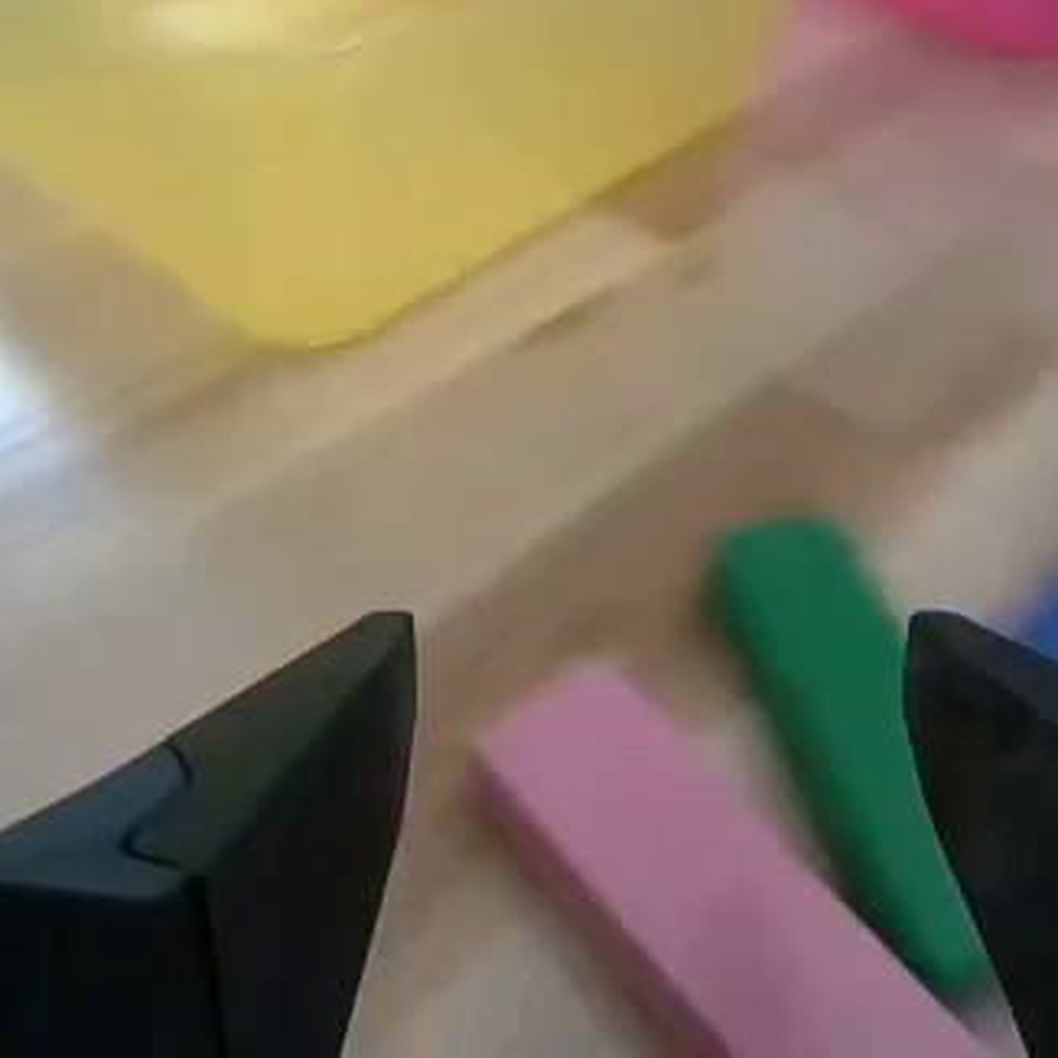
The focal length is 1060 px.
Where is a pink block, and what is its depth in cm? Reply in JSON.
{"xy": [769, 978], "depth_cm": 13.7}
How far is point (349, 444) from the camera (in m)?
0.201
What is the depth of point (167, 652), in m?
0.168
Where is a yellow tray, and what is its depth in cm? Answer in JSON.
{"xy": [320, 83], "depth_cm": 17.5}
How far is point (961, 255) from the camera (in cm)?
26.3
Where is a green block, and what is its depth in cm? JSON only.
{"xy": [805, 613], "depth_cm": 16.6}
